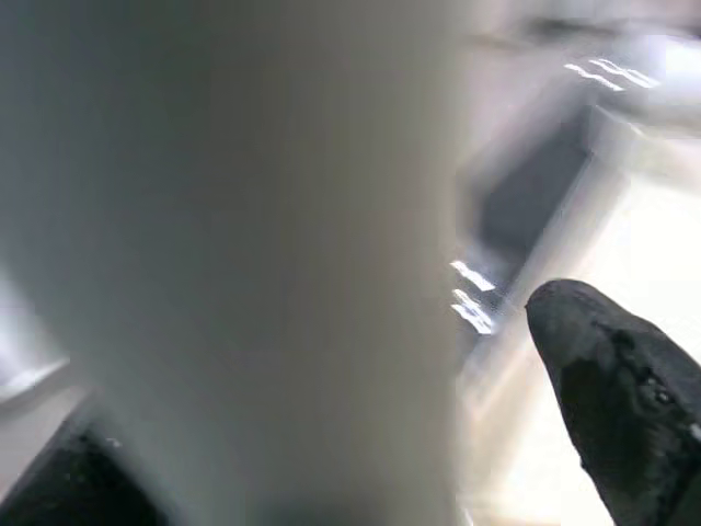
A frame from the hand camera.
### How much distance separates the camera from the spot at pixel (564, 362)?
3.0 inches

### How much distance separates the camera from the spot at pixel (194, 95)?
1.4 inches

### How much distance separates the camera from the leg near (251, 251)?
1.7 inches

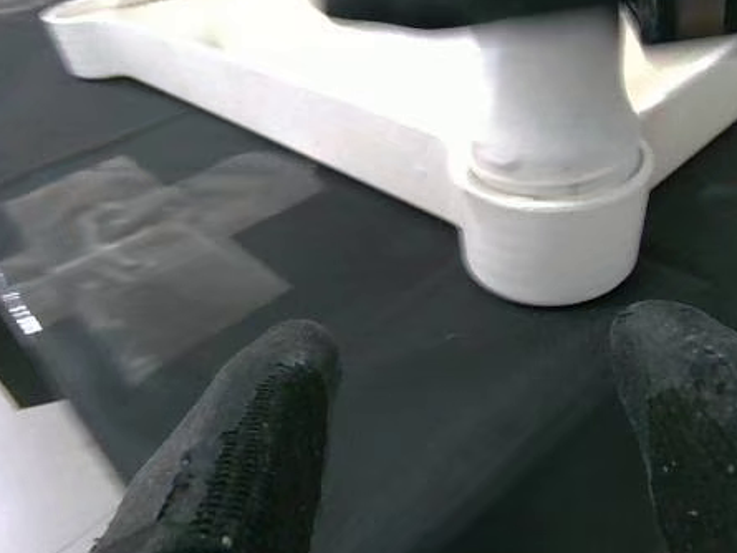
### How much distance separates the camera from the socket near (553, 216)?
6.3 inches

### How much distance separates the camera from the spot at pixel (346, 235)?
9.1 inches

### How much distance separates the camera from the spot at pixel (466, 351)?
7.1 inches

